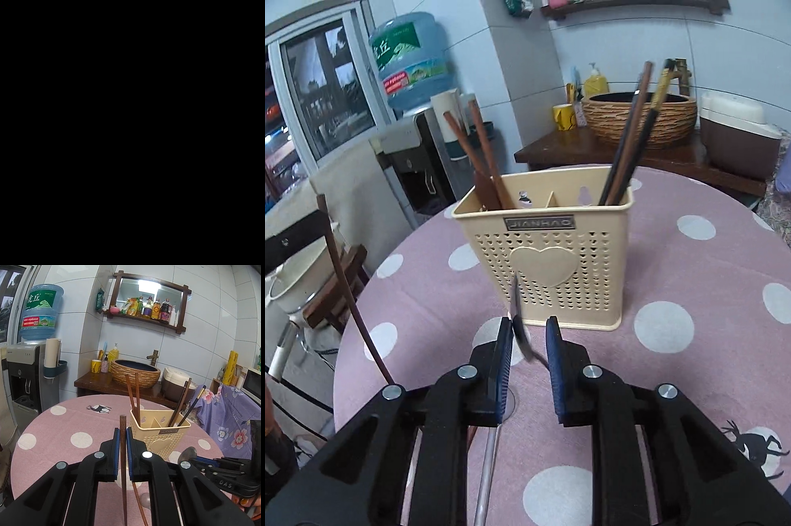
Range to the brown chopstick at (123, 457) in millimeters? No need to be exact.

115

Work out how far pixel (110, 352) is from the camera's viewpoint. [millimeters] No need to be exact.

1070

How far away from the viewer does pixel (68, 316) sit in millimeters? No need to be exact.

651

Which one is closer to the lens, pixel (42, 370) or pixel (66, 429), in this image?

pixel (66, 429)

